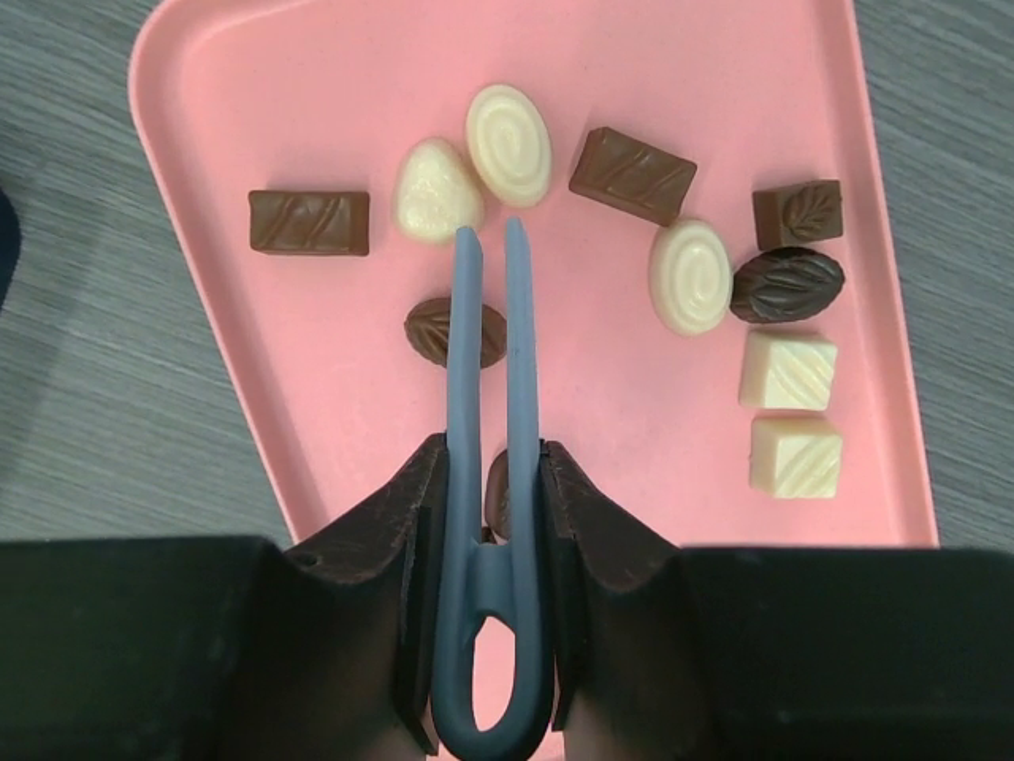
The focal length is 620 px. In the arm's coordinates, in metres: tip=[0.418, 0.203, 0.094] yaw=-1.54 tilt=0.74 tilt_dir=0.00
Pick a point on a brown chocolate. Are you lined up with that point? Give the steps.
Brown chocolate: pixel (625, 173)
Spot straight below the gripper: (497, 454)
Offset right in the picture ~ 0.039 m
Offset up in the picture ~ 0.076 m
Picture right, in the arm's axes = (cos(yaw), sin(yaw)) = (cos(-1.54), sin(-1.54)) = (0.031, -1.000)
Picture up, in the arm's axes = (-sin(yaw), cos(yaw)) = (1.000, 0.031)
Move = offset right * picture right + offset up * picture up = 0.039 * (0.031, -1.000) + 0.076 * (1.000, 0.031) = (0.077, -0.037) m
Target = tip + move = (0.418, 0.203) + (0.077, -0.037) = (0.495, 0.166) m
Length of the move = sqrt(0.077**2 + (-0.037)**2) = 0.085 m
Lined up (within 0.02 m)? 0.085 >= 0.02, so no
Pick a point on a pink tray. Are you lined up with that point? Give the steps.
Pink tray: pixel (259, 94)
Spot straight below the gripper: (497, 454)
Offset right in the picture ~ -0.076 m
Offset up in the picture ~ 0.101 m
Picture right, in the arm's axes = (cos(yaw), sin(yaw)) = (cos(-1.54), sin(-1.54)) = (0.031, -1.000)
Picture up, in the arm's axes = (-sin(yaw), cos(yaw)) = (1.000, 0.031)
Move = offset right * picture right + offset up * picture up = -0.076 * (0.031, -1.000) + 0.101 * (1.000, 0.031) = (0.099, 0.079) m
Target = tip + move = (0.418, 0.203) + (0.099, 0.079) = (0.517, 0.282) m
Length of the move = sqrt(0.099**2 + 0.079**2) = 0.127 m
Lined up (within 0.02 m)? 0.127 >= 0.02, so no
